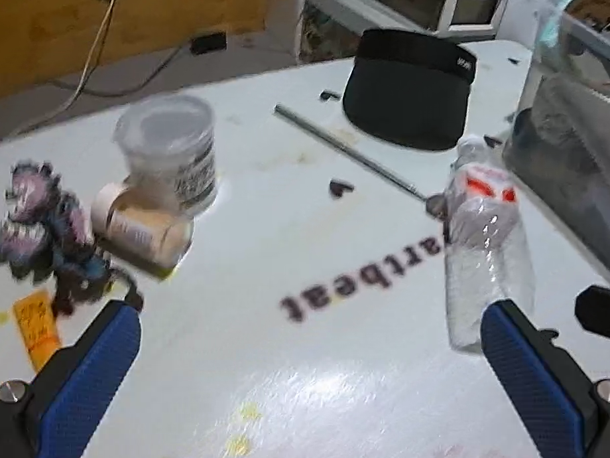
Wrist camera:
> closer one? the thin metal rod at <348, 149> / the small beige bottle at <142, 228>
small beige bottle
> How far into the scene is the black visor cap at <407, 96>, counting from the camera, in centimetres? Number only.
47
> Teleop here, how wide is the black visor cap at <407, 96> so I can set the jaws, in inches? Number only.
6
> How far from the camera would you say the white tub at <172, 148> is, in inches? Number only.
12
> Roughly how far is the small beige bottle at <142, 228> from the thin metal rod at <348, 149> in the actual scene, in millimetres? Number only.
242
